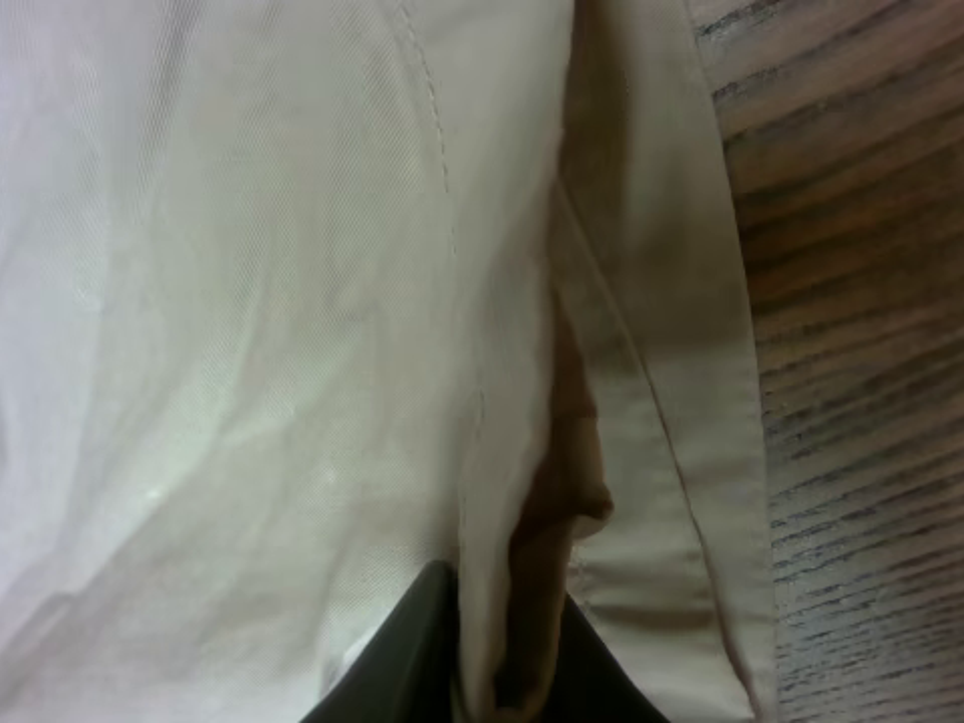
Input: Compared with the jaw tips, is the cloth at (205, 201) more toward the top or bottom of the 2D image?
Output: The cloth at (205, 201) is nearer the top of the 2D image than the jaw tips.
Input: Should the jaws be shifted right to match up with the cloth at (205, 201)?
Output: No
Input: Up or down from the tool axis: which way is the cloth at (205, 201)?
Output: Move up.
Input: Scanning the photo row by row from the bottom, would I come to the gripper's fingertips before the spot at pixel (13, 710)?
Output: No.
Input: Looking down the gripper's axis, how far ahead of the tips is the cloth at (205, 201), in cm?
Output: Around 6.9 centimeters forward.
